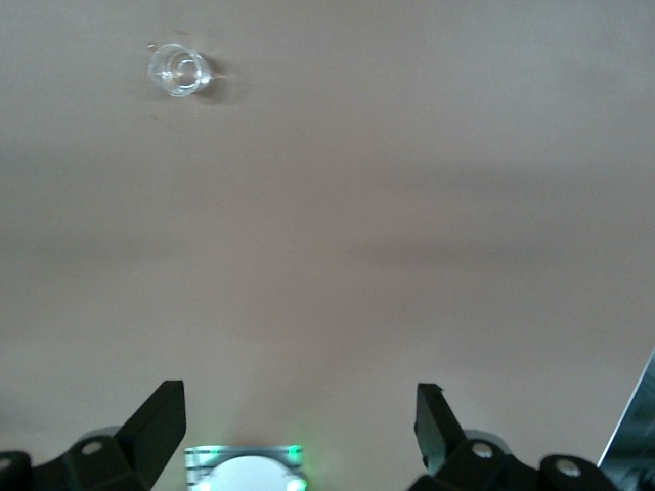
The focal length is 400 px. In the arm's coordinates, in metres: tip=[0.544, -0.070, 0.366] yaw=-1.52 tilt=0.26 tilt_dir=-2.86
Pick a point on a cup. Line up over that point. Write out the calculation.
Cup: at (180, 73)
Where the gripper would land: (300, 189)
Error right in the picture ≈ -0.130 m
Error up in the picture ≈ 0.140 m
Picture right, in the arm's axes = (cos(yaw), sin(yaw)) = (cos(-1.52), sin(-1.52)) = (0.051, -0.999)
Picture up, in the arm's axes = (-sin(yaw), cos(yaw)) = (0.999, 0.051)
Move = error right * picture right + error up * picture up = -0.130 * (0.051, -0.999) + 0.140 * (0.999, 0.051) = (0.133, 0.137) m
New position = tip + move = (0.544, -0.070) + (0.133, 0.137) = (0.677, 0.067) m
Distance to move = sqrt(0.133^2 + 0.137^2) = 0.191 m
Already lined up (within 0.02 m)? 0.191 >= 0.02, so no
